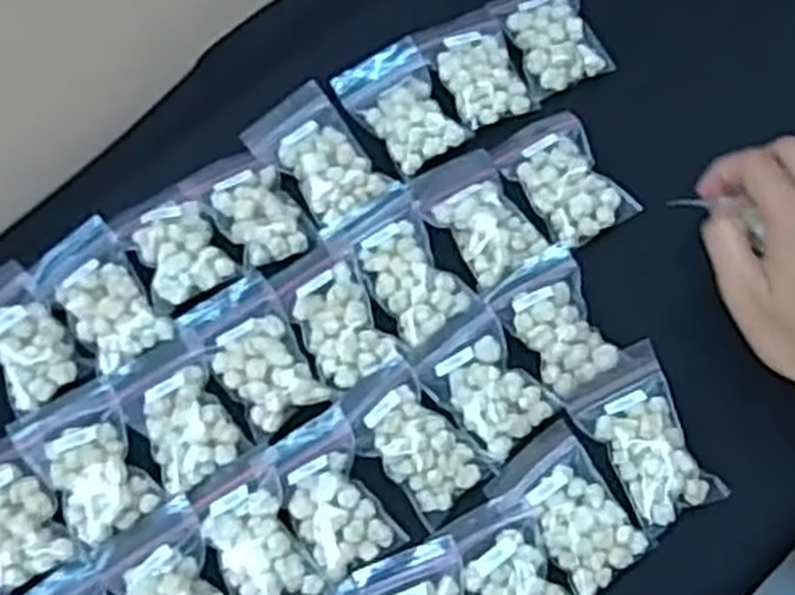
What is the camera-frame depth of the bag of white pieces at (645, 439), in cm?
42.9
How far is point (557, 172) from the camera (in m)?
0.469
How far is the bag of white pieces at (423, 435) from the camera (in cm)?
43.2
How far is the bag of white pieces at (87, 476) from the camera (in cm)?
43.1
